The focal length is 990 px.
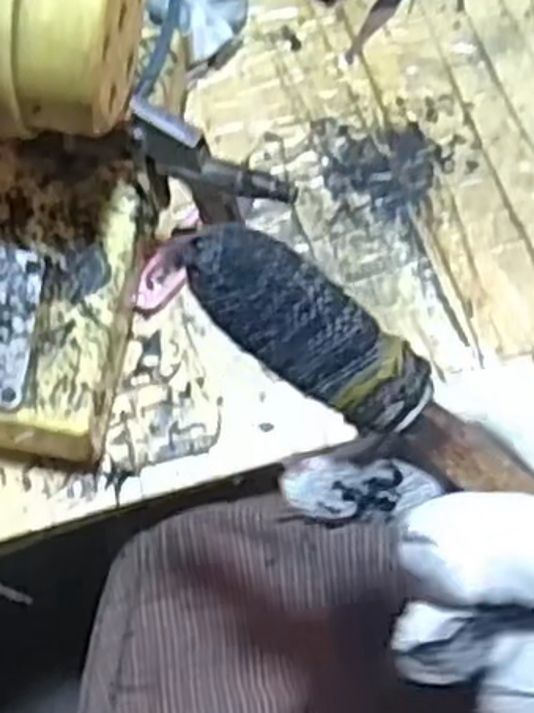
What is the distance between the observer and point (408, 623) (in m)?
0.285

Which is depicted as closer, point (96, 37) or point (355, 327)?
point (355, 327)

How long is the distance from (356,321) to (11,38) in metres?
0.163

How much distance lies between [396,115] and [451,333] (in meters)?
0.130

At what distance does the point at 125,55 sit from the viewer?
377 mm

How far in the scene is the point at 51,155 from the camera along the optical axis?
456 millimetres

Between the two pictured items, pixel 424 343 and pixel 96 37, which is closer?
pixel 96 37

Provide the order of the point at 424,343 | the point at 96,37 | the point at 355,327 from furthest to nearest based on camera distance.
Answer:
the point at 424,343 → the point at 96,37 → the point at 355,327

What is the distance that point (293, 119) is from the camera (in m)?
0.535

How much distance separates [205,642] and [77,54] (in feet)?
0.902

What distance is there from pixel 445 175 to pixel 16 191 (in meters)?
0.225

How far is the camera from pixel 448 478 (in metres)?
0.281

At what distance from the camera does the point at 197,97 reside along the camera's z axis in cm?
53.7

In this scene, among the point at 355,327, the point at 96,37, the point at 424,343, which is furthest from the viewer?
the point at 424,343

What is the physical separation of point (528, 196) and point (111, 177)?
22.0 cm

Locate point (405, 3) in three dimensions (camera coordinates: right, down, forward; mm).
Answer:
(79, -202, 563)

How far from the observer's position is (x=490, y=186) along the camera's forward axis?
526 millimetres

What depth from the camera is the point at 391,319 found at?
0.495 metres

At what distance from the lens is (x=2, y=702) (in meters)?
0.834

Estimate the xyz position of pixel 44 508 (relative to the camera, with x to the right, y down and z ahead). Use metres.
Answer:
(-0.104, 0.070, 0.456)

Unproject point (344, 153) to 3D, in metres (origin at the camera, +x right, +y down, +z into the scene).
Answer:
(0.041, -0.109, 0.528)

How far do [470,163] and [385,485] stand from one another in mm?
290
